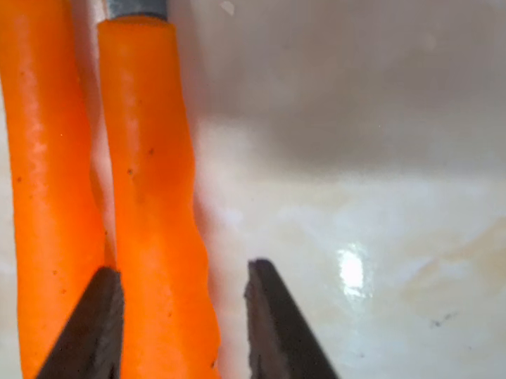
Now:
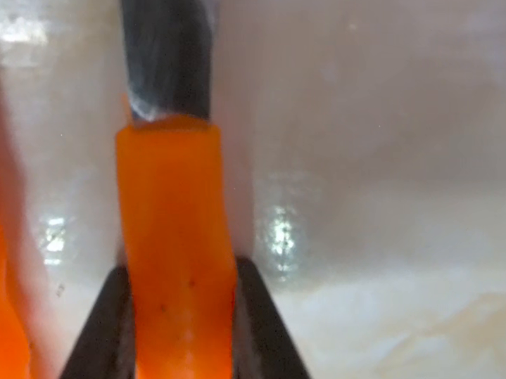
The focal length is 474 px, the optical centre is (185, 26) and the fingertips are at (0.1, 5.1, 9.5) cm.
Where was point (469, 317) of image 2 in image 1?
[490, 242]
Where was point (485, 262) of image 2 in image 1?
[500, 183]
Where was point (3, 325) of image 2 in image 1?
[85, 198]
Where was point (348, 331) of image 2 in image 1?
[375, 250]
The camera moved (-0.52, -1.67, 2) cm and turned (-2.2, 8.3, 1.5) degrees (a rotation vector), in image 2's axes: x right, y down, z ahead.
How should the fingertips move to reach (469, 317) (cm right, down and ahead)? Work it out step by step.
Same point in image 1: (490, 242)
Lens distortion: small
With the camera's turn undone = (490, 242) rotated by (2.2, -8.3, -1.5) degrees = (402, 199)
Shift in y = 199 - 317 = -118 px
Pixels from centre = 199 - 26 = 173 px
Depth = (focal length * move down - pixels from centre * move ahead) / shift = (474 * (-1.67) - 173 * 2) / (-118) = (-791.58 - 346) / (-118) = -1137.58 / (-118) = 9.6 cm
Right of the camera ≈ 5.8 cm
Down from the camera ≈ 5.6 cm
From the fingertips = (right, down, depth) - fingertips = (5.8, 5.6, 9.6) - (0.1, 5.1, 9.5) = (5.7, 0.5, 0.1) cm
Between the fingers? no
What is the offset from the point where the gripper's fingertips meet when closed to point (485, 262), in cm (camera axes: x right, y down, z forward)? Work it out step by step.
Same point in image 1: (500, 183)
Lens distortion: small
With the camera's turn undone = (500, 183) rotated by (2.2, -8.3, -1.5) degrees = (410, 145)
Shift in y = 145 - 262 = -117 px
Pixels from centre = 145 - 26 = 119 px
Depth = (focal length * move down - pixels from centre * move ahead) / shift = (474 * (-1.67) - 119 * 2) / (-117) = (-791.58 - 238) / (-117) = -1029.58 / (-117) = 8.8 cm
Right of the camera ≈ 5.6 cm
Down from the camera ≈ 4.1 cm
From the fingertips = (right, down, depth) - fingertips = (5.6, 4.1, 8.8) - (0.1, 5.1, 9.5) = (5.5, -1.0, -0.7) cm
Between the fingers? no
